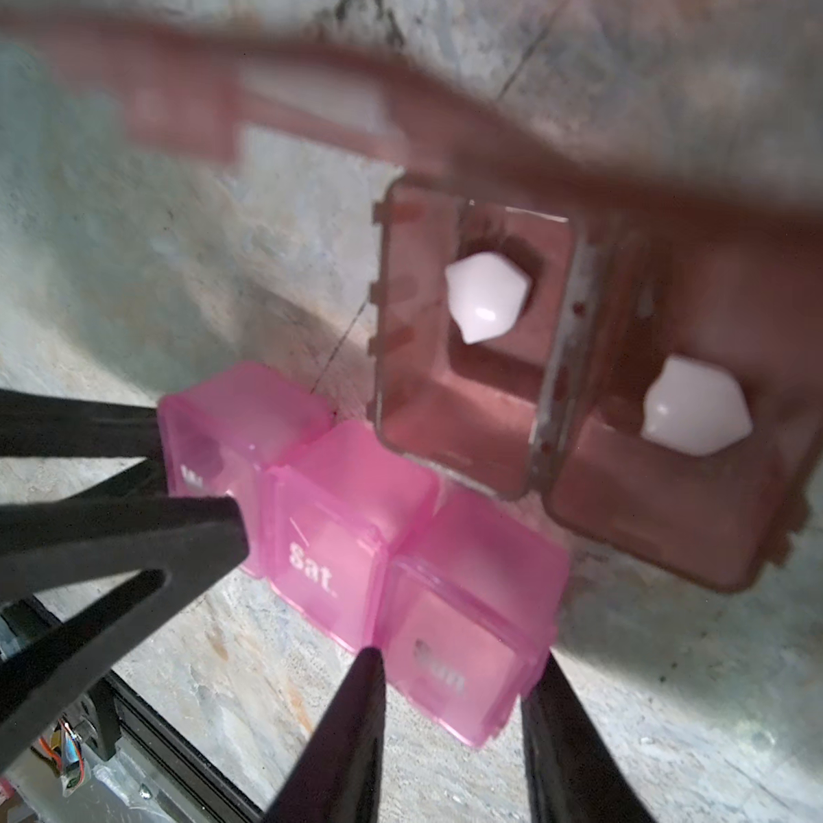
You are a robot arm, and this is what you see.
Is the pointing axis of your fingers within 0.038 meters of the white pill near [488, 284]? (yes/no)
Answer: No.
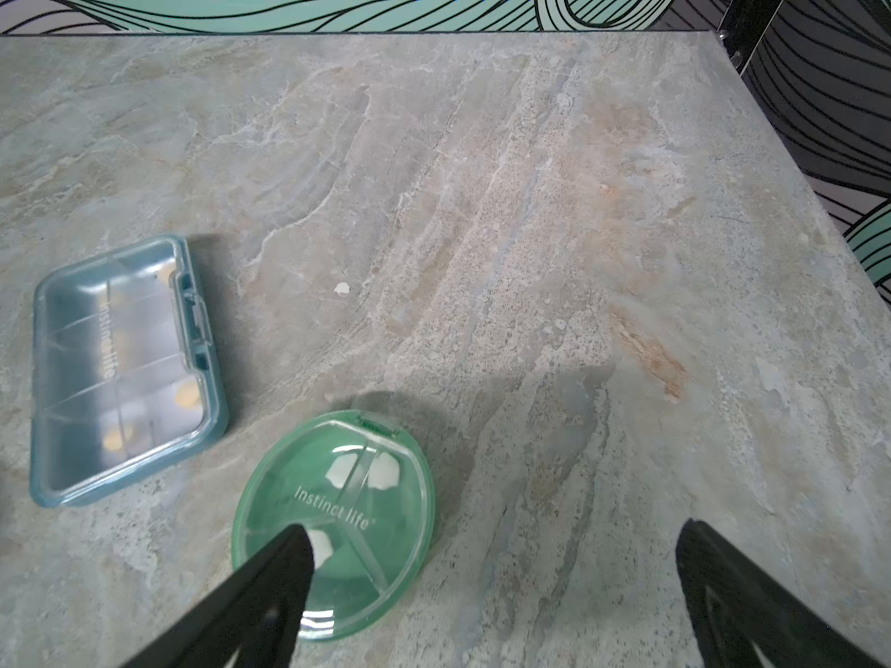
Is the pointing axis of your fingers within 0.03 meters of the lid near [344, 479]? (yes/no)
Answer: No.
